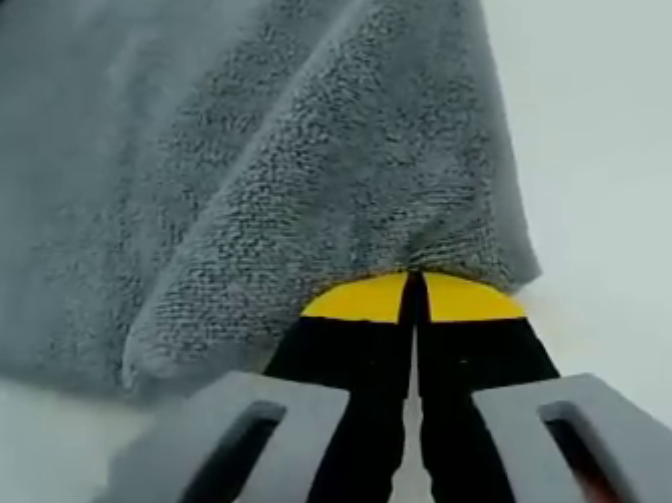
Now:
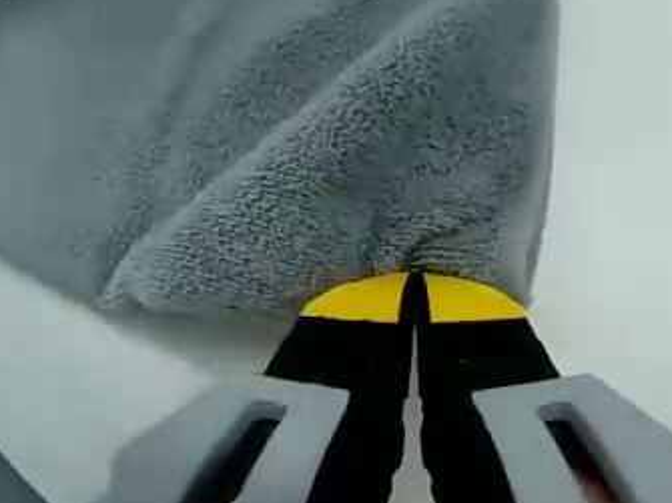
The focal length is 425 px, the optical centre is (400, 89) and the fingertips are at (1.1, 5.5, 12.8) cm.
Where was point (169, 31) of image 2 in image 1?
[100, 92]
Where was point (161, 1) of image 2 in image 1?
[83, 63]
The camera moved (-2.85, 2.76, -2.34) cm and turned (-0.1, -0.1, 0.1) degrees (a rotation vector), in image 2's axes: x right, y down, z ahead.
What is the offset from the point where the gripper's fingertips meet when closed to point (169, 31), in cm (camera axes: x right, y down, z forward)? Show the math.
In image 1: (100, 92)
Lens distortion: too large to triangulate
Estimated depth ≈ 15.8 cm
Right of the camera ≈ -9.7 cm
Down from the camera ≈ -2.4 cm
Offset = (right, down, depth) − fingertips = (-9.7, -2.4, 15.8) − (1.1, 5.5, 12.8) = (-10.8, -7.9, 3.0) cm
Between the fingers? no
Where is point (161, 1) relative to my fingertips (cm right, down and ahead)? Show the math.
In image 1: (83, 63)
Lens distortion: too large to triangulate
Estimated depth ≈ 16.8 cm
Right of the camera ≈ -10.9 cm
Down from the camera ≈ -4.0 cm
Offset = (right, down, depth) − fingertips = (-10.9, -4.0, 16.8) − (1.1, 5.5, 12.8) = (-12.0, -9.5, 4.0) cm
Between the fingers? no
